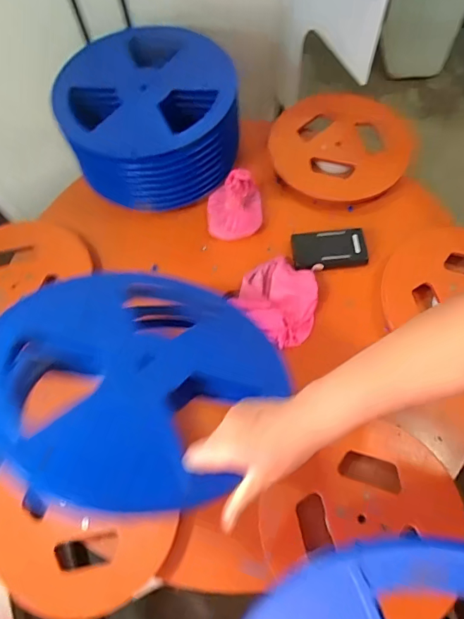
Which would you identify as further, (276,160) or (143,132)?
(276,160)

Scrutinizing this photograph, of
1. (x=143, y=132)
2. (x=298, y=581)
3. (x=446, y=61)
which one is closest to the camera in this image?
(x=298, y=581)

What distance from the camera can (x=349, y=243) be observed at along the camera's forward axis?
2.481 ft

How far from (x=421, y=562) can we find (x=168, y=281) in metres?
0.421

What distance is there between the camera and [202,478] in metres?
0.381

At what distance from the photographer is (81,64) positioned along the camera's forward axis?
801 millimetres

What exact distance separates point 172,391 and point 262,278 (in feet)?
1.126

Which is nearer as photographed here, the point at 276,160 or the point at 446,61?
the point at 276,160

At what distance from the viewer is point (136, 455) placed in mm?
384

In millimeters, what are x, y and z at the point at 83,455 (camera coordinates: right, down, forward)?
(-128, 126, 371)

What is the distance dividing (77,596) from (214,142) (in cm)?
68.5

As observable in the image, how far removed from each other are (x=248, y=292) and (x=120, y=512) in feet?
1.445

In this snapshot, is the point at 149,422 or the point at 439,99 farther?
the point at 439,99

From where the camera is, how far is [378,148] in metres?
0.836

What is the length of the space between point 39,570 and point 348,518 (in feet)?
1.369

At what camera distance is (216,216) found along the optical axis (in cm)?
78.7

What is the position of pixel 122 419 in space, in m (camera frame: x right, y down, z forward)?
(-0.103, 0.103, 0.402)

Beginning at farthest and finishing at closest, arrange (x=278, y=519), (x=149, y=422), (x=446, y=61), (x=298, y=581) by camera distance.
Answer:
(x=446, y=61)
(x=278, y=519)
(x=149, y=422)
(x=298, y=581)

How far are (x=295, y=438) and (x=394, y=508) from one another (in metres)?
0.324

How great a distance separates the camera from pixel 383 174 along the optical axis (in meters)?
0.800

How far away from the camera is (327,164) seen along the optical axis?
0.844 m

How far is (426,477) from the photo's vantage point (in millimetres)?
606

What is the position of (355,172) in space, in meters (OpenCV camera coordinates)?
(0.233, -0.258, 0.808)
